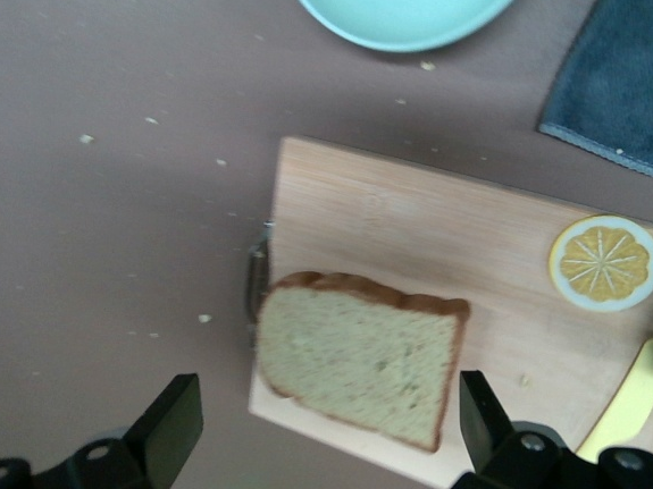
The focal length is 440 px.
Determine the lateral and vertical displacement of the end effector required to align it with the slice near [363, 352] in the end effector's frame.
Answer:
Right: 0.6 in, down: 1.8 in.
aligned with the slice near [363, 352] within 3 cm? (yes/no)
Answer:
No.
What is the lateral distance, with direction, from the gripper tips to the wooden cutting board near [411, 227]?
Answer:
Right: 1.7 in.
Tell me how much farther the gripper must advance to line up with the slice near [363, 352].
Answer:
Approximately 4.9 in.
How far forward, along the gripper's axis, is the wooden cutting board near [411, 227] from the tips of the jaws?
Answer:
Approximately 4.7 in.
